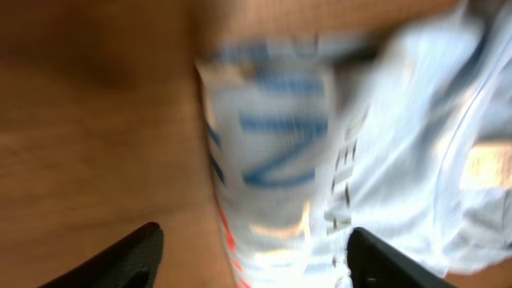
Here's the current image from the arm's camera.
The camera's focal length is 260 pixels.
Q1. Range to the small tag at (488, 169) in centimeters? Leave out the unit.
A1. 14.8

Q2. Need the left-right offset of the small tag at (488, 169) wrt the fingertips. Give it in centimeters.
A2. 13.4 to the right

